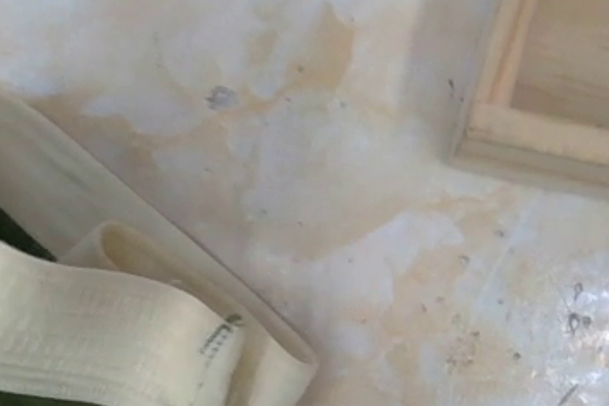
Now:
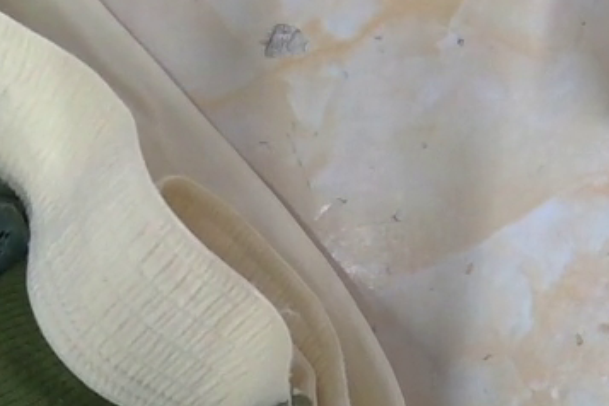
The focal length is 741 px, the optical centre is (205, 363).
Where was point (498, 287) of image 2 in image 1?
[370, 272]
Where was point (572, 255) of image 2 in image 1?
[417, 250]
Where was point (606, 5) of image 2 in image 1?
[434, 87]
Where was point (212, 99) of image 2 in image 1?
[170, 137]
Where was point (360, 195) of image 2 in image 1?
[276, 208]
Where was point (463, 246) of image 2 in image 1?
[346, 244]
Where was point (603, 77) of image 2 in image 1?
[433, 133]
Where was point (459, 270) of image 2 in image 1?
[344, 260]
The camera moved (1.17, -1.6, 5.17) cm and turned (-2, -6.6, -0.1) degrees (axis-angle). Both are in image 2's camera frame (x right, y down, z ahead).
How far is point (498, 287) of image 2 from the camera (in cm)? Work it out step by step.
Same point in image 1: (370, 272)
Lens distortion: small
Corrected for the turn = (370, 272) rotated by (2, 6.6, 0.1) degrees = (464, 242)
Disparity in y = 242 - 287 = -45 px
Pixels from centre = 242 - 363 = -121 px
Depth = (focal length * move down - pixels from centre * move ahead) / disparity = (741 * (-1.6) - (-121) * 5.17) / (-45) = (-1185.6 - (-625.57)) / (-45) = -560.03 / (-45) = 12.4 cm
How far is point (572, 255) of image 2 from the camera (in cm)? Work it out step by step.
Same point in image 1: (417, 250)
Lens distortion: small
Corrected for the turn = (417, 250) rotated by (2, 6.6, 0.1) degrees = (515, 219)
Disparity in x = 515 - 572 = -57 px
Pixels from centre = 515 - 205 = 310 px
Depth = (focal length * move right - pixels from centre * move ahead) / disparity = (741 * 1.17 - 310 * 5.17) / (-57) = (866.97 - 1602.7) / (-57) = -735.73 / (-57) = 12.9 cm
